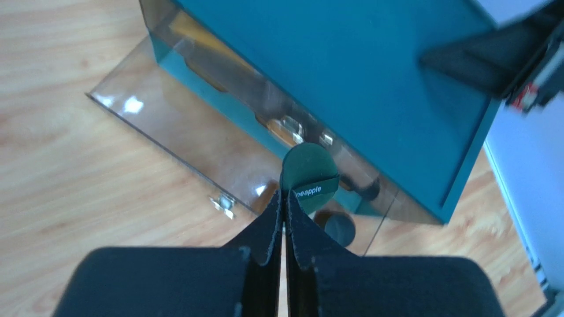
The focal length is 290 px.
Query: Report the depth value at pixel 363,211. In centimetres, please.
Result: 38.9 cm
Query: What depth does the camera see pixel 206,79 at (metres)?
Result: 0.356 m
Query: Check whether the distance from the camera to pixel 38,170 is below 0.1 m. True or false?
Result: false
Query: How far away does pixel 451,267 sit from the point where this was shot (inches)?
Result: 1.3 in
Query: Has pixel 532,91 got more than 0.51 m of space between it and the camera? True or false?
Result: false
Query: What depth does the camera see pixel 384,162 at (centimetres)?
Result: 24.8 cm
